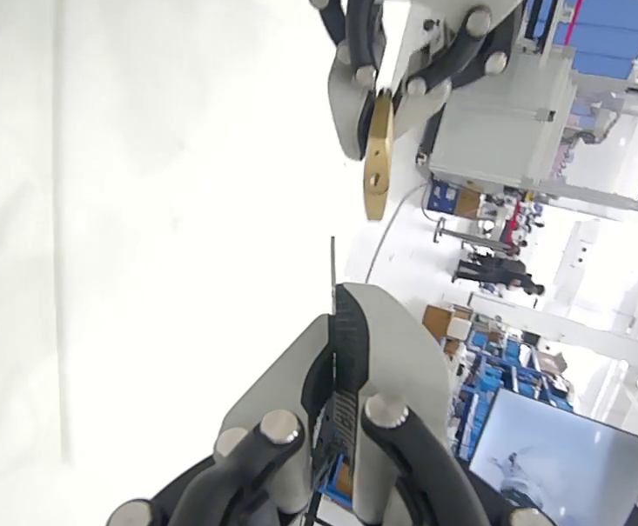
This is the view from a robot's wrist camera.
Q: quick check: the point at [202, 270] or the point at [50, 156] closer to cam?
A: The point at [50, 156].
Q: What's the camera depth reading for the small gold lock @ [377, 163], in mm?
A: Approx. 191 millimeters.
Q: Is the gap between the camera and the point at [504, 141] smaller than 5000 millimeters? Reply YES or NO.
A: YES.
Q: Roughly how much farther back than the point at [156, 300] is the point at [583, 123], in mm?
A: Approx. 2760 millimeters.
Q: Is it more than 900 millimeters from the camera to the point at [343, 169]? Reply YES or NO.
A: NO.
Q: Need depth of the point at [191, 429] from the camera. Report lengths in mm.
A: Approx. 344 millimeters.
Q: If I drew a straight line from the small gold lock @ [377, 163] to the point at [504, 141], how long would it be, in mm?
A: Approx. 3282 millimeters.
